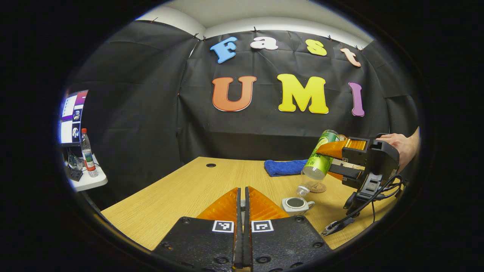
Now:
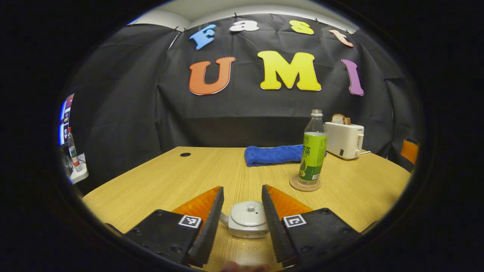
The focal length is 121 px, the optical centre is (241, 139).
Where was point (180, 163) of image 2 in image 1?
[210, 173]
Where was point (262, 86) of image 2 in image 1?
[280, 108]
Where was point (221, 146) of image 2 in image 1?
[240, 159]
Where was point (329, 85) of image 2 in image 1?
[335, 108]
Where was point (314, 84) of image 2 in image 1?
[323, 108]
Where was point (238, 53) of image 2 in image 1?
[259, 72]
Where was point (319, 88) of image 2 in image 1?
[326, 111]
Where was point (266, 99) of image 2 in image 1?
[282, 120]
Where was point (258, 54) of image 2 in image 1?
[278, 77]
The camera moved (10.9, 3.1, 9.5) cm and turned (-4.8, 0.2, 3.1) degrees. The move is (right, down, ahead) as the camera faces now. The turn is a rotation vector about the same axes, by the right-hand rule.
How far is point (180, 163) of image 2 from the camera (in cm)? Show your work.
Match in image 1: (210, 173)
Lens distortion: too large to triangulate
Depth by eye ≈ 43.2 cm
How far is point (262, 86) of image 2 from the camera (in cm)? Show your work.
Match in image 1: (280, 108)
Lens distortion: too large to triangulate
Depth by eye ≈ 57.1 cm
